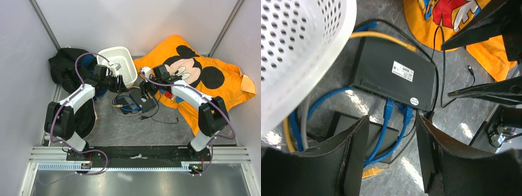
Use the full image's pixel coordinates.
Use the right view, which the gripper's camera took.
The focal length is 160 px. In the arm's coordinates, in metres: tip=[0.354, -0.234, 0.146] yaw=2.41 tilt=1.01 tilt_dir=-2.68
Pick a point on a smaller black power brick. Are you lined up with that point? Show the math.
Smaller black power brick: at (349, 122)
Where the gripper would land if lowered vertically: (352, 112)
Error right in the picture ≈ -0.013 m
Error up in the picture ≈ -0.012 m
Picture right, in the arm's axes = (cos(yaw), sin(yaw)) = (cos(2.41), sin(2.41)) = (-0.744, 0.668)
Picture up, in the arm's axes = (-sin(yaw), cos(yaw)) = (-0.668, -0.744)
Move = error right × picture right + error up × picture up = -0.013 × (-0.744, 0.668) + (-0.012) × (-0.668, -0.744) = (0.018, 0.000) m
Target = tip + move = (0.354, -0.234) + (0.018, 0.000) = (0.372, -0.234) m
Length of the move = √(0.018² + 0.000²) = 0.018 m
Lined up (within 0.02 m)? 0.018 < 0.02, so yes
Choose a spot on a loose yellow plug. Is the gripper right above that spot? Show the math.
Loose yellow plug: at (369, 173)
Where the gripper would land if lowered vertically: (352, 112)
Error right in the picture ≈ 0.004 m
Error up in the picture ≈ -0.078 m
Picture right, in the arm's axes = (cos(yaw), sin(yaw)) = (cos(2.41), sin(2.41)) = (-0.744, 0.668)
Picture up, in the arm's axes = (-sin(yaw), cos(yaw)) = (-0.668, -0.744)
Move = error right × picture right + error up × picture up = 0.004 × (-0.744, 0.668) + (-0.078) × (-0.668, -0.744) = (0.049, 0.061) m
Target = tip + move = (0.354, -0.234) + (0.049, 0.061) = (0.403, -0.173) m
Length of the move = √(0.049² + 0.061²) = 0.078 m
Lined up (within 0.02 m)? 0.078 ≥ 0.02, so no
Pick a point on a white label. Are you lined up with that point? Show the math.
White label: at (404, 71)
Where the gripper would land if lowered vertically: (352, 112)
Error right in the picture ≈ 0.083 m
Error up in the picture ≈ 0.071 m
Picture right, in the arm's axes = (cos(yaw), sin(yaw)) = (cos(2.41), sin(2.41)) = (-0.744, 0.668)
Picture up, in the arm's axes = (-sin(yaw), cos(yaw)) = (-0.668, -0.744)
Move = error right × picture right + error up × picture up = 0.083 × (-0.744, 0.668) + 0.071 × (-0.668, -0.744) = (-0.109, 0.003) m
Target = tip + move = (0.354, -0.234) + (-0.109, 0.003) = (0.245, -0.231) m
Length of the move = √((-0.109)² + 0.003²) = 0.109 m
Lined up (within 0.02 m)? 0.109 ≥ 0.02, so no
